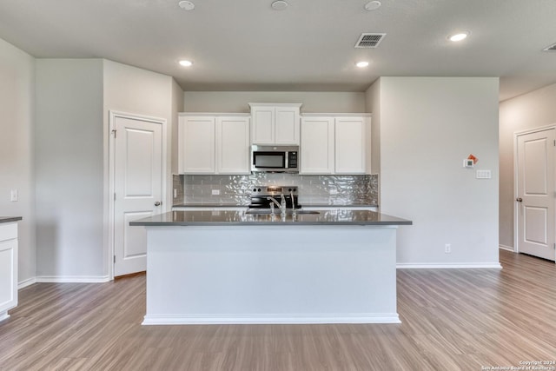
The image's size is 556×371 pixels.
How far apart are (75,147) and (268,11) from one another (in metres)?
2.85

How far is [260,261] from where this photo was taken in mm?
2395

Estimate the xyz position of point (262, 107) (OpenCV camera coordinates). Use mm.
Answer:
(-237, -1218, 4266)

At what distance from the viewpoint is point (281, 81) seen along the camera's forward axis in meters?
4.22

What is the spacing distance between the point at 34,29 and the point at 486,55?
503cm

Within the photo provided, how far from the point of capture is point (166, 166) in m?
3.96

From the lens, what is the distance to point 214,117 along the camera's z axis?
437 cm

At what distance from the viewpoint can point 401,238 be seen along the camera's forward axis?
12.9 feet

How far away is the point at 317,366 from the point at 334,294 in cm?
67

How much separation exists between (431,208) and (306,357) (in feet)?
9.93

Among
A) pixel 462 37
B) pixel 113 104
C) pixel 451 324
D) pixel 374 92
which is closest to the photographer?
pixel 451 324

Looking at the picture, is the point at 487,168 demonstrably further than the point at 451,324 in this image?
Yes

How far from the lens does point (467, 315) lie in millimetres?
2504

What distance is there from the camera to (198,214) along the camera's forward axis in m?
2.66

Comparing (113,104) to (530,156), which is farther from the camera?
(530,156)

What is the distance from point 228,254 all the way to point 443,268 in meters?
3.24

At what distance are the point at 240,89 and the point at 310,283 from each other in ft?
11.4

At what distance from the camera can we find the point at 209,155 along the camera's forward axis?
437cm

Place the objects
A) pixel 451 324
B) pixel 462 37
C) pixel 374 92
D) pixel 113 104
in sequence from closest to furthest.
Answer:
1. pixel 451 324
2. pixel 462 37
3. pixel 113 104
4. pixel 374 92

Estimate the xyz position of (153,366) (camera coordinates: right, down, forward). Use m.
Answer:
(-0.83, 1.20, 1.82)

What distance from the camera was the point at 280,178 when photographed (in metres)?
4.72

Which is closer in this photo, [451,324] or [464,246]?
[451,324]

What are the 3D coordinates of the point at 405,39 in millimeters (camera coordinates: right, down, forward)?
(1379, -1582, 2969)
